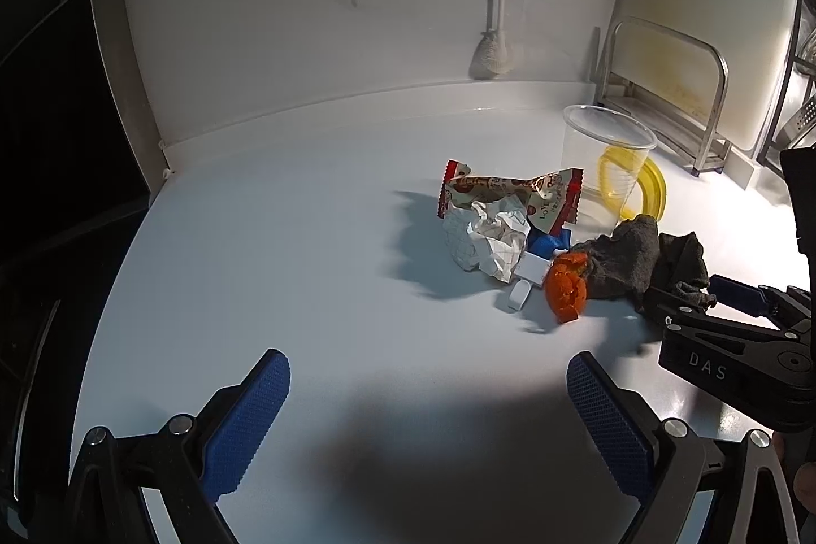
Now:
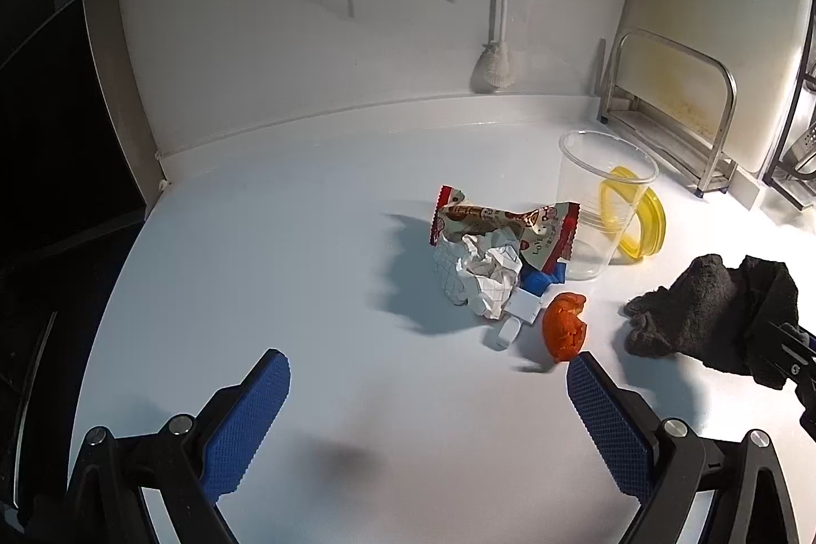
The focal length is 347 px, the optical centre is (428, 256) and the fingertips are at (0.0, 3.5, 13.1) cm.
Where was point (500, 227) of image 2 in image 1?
[506, 195]
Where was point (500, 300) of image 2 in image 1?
[510, 263]
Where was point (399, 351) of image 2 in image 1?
[410, 318]
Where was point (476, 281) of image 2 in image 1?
[487, 242]
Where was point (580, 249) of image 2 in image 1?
[583, 220]
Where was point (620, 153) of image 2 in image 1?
[620, 126]
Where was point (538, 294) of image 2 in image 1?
[547, 257]
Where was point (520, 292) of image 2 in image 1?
[528, 255]
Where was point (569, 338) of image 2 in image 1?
[566, 297]
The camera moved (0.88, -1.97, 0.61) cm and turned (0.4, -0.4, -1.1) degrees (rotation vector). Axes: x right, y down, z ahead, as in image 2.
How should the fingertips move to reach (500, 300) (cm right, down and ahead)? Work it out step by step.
Match in image 1: (510, 263)
Lens distortion: small
With the camera's turn undone = (510, 263) rotated by (-0.4, 0.4, 1.1) degrees = (512, 267)
Parallax in y = 267 − 300 = -33 px
Pixels from centre = 267 − 256 = 11 px
Depth = (focal length × move down − pixels from centre × move ahead) ÷ parallax = (347 × (-1.97) − 11 × 0.61) ÷ (-33) = (-683.59 − 6.71) ÷ (-33) = -690.3 ÷ (-33) = 20.9 cm
Right of the camera = (x − centre x) × depth ÷ focal length = (500 − 428) × 20.9 ÷ 347 = 4.3 cm
Down from the camera = (y − centre y) × depth ÷ focal length = (300 − 256) × 20.9 ÷ 347 = 2.7 cm
Offset = (right, down, depth) − fingertips = (4.3, 2.7, 20.9) − (0.0, 3.5, 13.1) = (4.3, -0.8, 7.8) cm
Between the fingers? no
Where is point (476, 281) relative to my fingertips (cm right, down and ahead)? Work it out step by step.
Match in image 1: (487, 242)
Lens distortion: small
With the camera's turn undone = (487, 242) rotated by (-0.4, 0.4, 1.1) degrees = (490, 246)
Parallax in y = 246 − 281 = -35 px
Pixels from centre = 246 − 256 = -10 px
Depth = (focal length × move down − pixels from centre × move ahead) ÷ parallax = (347 × (-1.97) − (-10) × 0.61) ÷ (-35) = (-683.59 − (-6.1)) ÷ (-35) = -677.49 ÷ (-35) = 19.4 cm
Right of the camera = (x − centre x) × depth ÷ focal length = (476 − 428) × 19.4 ÷ 347 = 2.7 cm
Down from the camera = (y − centre y) × depth ÷ focal length = (281 − 256) × 19.4 ÷ 347 = 1.4 cm
Offset = (right, down, depth) − fingertips = (2.7, 1.4, 19.4) − (0.0, 3.5, 13.1) = (2.7, -2.1, 6.3) cm
Between the fingers? no
